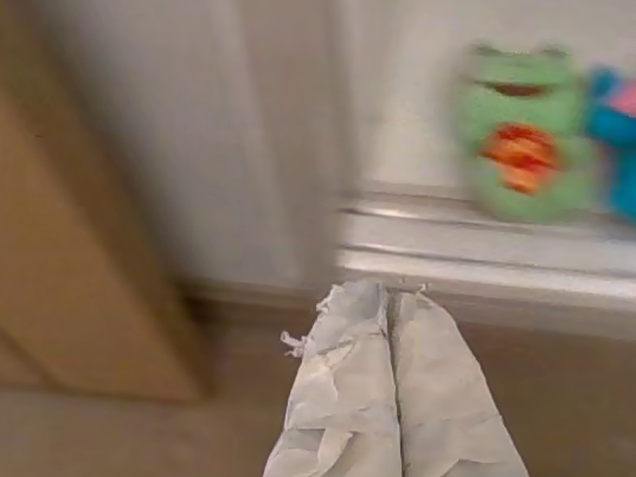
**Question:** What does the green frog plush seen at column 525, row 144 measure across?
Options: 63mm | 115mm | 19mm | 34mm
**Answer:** 115mm

